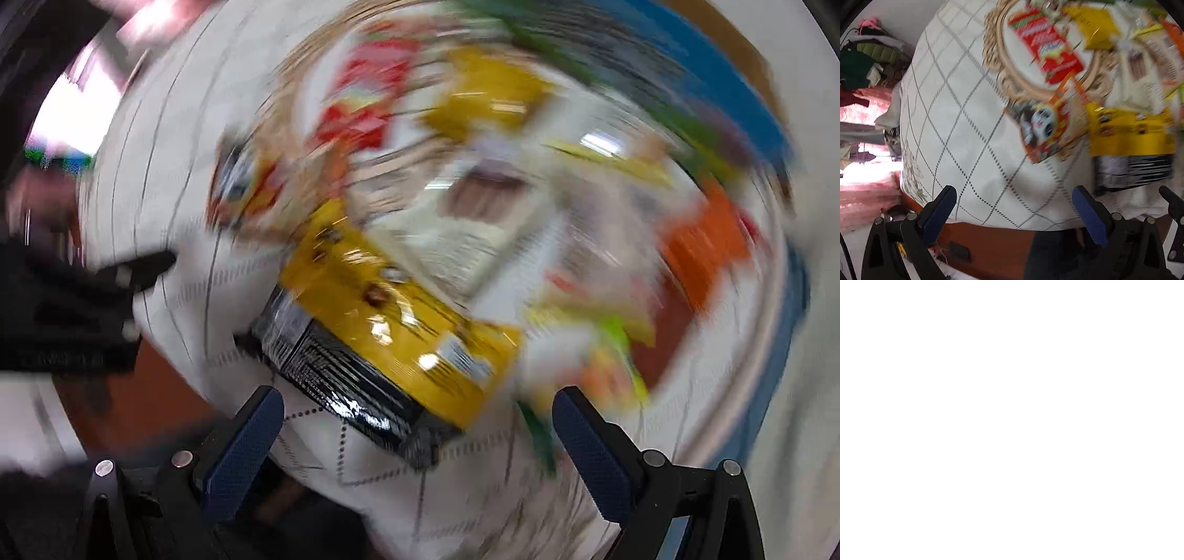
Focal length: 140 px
Prompt: Give me the depth of pixel (1009, 247). Report lengths in cm. Number only.
Response: 82.2

Prompt: What's the distance from my viewpoint to the quilted bed cover @ (971, 131), in cm? Number only.
Response: 16.9

Prompt: How much distance separates the camera from the quilt @ (957, 117), in cm? Number only.
Response: 17.2

Prompt: farther from camera: pixel (937, 225) than pixel (1019, 93)? Write 1 for yes and 0 for no.
Response: 0

